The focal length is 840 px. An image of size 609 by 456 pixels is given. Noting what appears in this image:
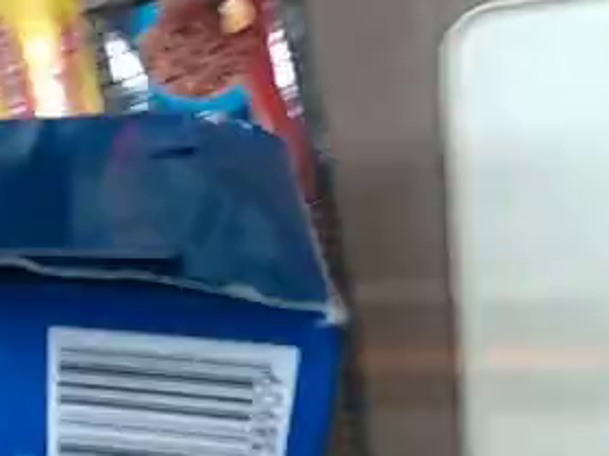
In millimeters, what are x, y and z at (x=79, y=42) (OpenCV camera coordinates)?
(-119, -98, 435)

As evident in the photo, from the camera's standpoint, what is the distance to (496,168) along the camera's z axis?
23.57 inches

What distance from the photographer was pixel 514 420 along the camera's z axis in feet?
2.035

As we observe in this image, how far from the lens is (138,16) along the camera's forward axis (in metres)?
0.567

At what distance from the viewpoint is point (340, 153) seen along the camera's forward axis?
2.032 ft

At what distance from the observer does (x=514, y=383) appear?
2.024 feet

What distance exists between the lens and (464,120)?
0.599m

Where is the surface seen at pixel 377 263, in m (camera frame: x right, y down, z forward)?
(0.050, 0.027, 0.626)

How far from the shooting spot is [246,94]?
22.08 inches

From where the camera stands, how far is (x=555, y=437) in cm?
61.6

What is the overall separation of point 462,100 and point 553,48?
63 mm

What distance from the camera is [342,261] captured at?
630 millimetres

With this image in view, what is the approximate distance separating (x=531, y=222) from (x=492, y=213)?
1.00 inches

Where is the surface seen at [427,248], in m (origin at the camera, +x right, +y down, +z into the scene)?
(0.084, 0.015, 0.616)

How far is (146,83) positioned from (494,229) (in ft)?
0.846
